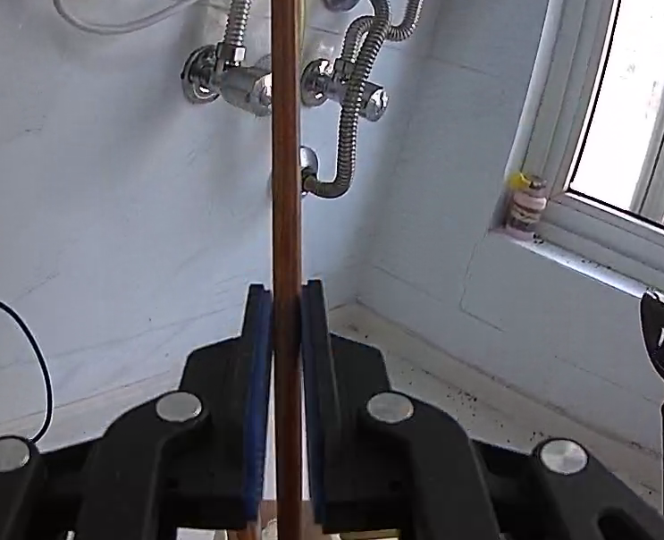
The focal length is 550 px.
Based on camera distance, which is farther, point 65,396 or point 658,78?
point 658,78

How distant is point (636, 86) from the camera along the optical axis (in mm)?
620

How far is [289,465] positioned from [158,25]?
0.342 metres

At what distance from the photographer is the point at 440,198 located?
712 mm

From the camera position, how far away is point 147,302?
487 mm

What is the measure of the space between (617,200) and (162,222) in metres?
0.577

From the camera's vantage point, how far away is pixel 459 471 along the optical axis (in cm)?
6.9

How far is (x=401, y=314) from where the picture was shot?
782 mm

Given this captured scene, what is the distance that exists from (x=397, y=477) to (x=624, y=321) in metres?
0.629

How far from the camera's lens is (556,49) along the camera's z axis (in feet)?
2.061

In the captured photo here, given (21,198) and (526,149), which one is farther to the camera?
(526,149)

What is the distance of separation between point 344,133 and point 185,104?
14.1 centimetres

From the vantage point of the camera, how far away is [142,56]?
0.362m

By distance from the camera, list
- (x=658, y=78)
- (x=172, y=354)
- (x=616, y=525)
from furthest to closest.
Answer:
1. (x=658, y=78)
2. (x=172, y=354)
3. (x=616, y=525)

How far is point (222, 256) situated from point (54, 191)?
20.6 centimetres

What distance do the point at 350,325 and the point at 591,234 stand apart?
36.4 centimetres

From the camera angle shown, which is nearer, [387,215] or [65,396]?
[65,396]

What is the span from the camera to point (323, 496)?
71mm

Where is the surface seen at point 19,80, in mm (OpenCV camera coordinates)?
(-201, -115, 295)

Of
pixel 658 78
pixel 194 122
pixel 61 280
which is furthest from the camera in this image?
pixel 658 78

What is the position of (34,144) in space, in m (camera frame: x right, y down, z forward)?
(-0.202, -0.079, 0.328)

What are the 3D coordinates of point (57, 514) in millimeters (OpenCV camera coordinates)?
(-37, 36, 65)

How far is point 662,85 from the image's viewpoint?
1.970 ft
